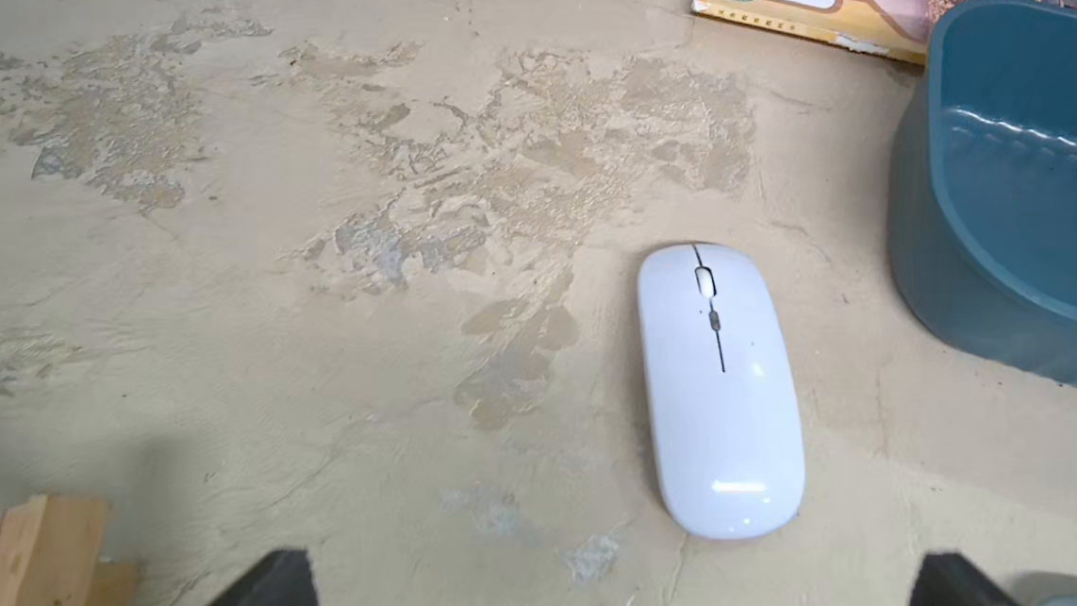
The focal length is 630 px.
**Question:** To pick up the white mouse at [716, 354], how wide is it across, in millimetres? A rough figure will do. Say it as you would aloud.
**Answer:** fifty-four millimetres

